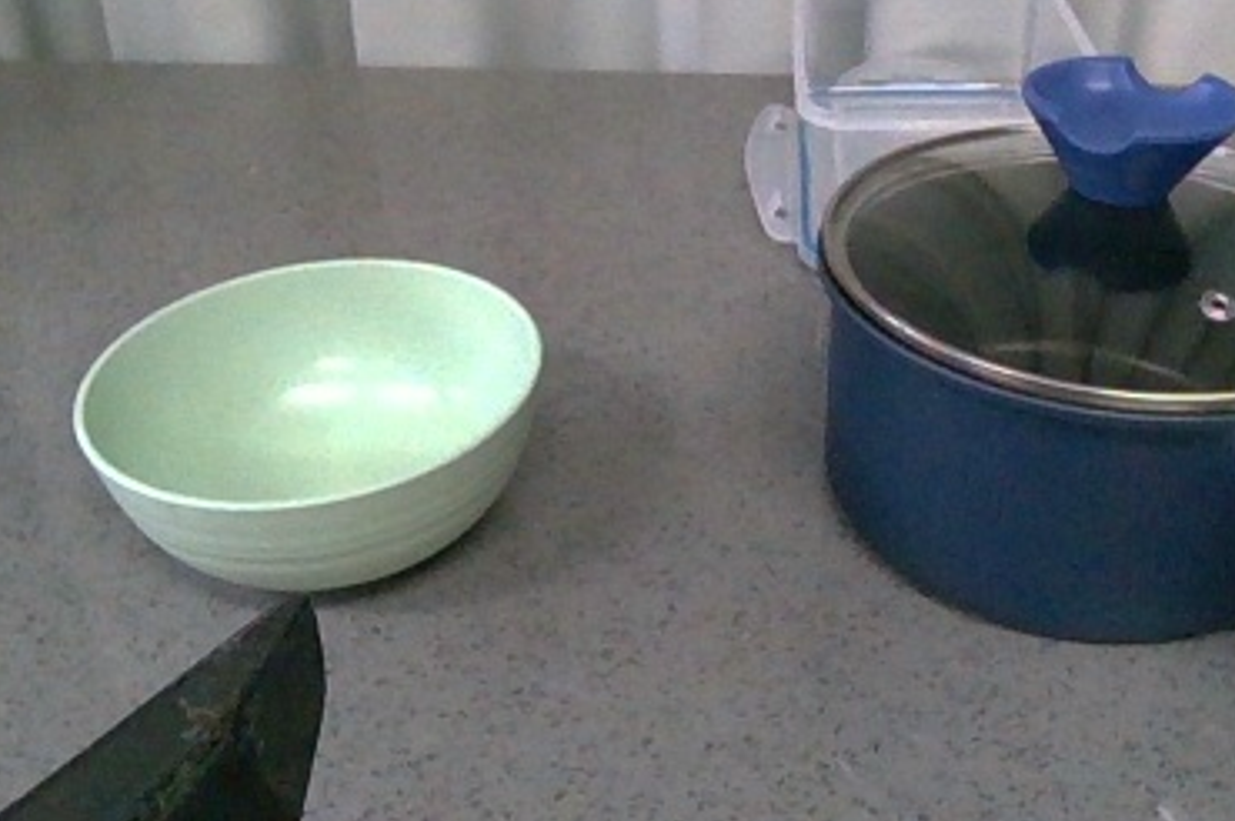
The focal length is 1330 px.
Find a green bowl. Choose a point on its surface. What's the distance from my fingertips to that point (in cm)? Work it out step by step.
Where the fingertips would meet: pixel (836, 631), depth ≈ 10.0 cm
Green bowl: pixel (305, 425), depth ≈ 45.0 cm
Ahead = object depth − fingertip depth = 45.0 − 10.0 = 35.0 cm
Right of the fingertips ≈ -15.3 cm
Down from the fingertips ≈ 0.9 cm
Total distance = √(ahead² + right² + down²) = √(35.0² + (-15.3)² + 0.9²) = 38.2 cm
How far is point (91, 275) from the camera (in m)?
0.569
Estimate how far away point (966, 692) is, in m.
0.360
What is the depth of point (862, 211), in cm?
41.2
